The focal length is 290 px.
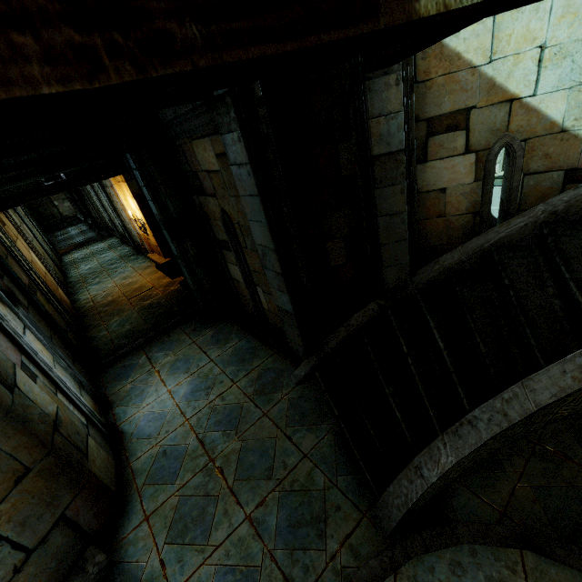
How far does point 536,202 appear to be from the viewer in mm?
3518

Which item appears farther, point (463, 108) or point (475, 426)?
point (463, 108)

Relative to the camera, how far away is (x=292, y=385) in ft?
15.8

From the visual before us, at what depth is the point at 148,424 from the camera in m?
4.86

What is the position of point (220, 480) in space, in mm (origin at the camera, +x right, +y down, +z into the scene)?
(-917, 2466, 3785)

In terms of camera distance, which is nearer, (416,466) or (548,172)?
(416,466)

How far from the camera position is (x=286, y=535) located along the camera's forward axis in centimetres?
312

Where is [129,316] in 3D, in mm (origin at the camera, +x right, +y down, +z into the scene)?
(-4745, 735, 8555)

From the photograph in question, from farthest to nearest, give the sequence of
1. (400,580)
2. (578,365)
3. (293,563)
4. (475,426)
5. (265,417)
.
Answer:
(265,417) → (293,563) → (400,580) → (475,426) → (578,365)

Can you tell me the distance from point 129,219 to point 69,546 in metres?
10.7

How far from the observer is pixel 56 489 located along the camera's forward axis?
3033 millimetres

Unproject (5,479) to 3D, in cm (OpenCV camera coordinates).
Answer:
(-261, 172, 266)

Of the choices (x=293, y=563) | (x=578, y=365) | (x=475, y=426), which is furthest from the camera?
(x=293, y=563)

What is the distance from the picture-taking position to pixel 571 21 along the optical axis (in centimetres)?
267

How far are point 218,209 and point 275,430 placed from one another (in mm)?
3660

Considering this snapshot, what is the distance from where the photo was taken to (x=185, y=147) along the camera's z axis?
189 inches

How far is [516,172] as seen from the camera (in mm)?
3398

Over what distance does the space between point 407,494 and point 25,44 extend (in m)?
3.60

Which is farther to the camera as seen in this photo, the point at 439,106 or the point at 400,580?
the point at 439,106

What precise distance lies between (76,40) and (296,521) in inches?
159

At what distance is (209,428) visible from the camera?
4.49 meters

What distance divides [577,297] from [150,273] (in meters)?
11.7

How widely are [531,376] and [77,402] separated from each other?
5.23 m
